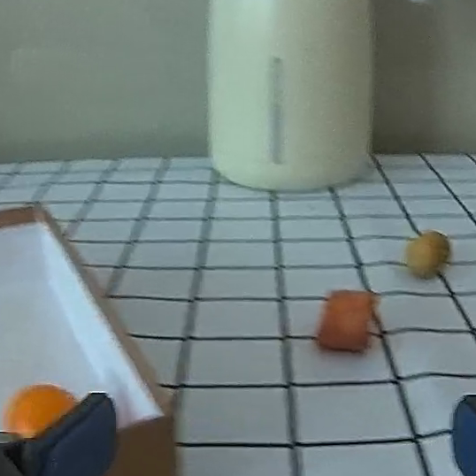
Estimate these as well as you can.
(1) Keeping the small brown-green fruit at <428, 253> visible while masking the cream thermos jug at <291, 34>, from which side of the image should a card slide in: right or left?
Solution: left
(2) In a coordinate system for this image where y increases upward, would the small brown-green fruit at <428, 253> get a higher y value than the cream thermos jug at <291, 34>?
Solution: no
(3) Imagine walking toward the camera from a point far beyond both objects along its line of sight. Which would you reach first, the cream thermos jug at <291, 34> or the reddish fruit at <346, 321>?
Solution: the cream thermos jug
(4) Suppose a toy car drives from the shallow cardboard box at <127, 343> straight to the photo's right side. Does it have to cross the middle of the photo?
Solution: yes
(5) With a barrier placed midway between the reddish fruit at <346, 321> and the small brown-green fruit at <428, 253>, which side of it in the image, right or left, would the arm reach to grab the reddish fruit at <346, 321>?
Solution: left
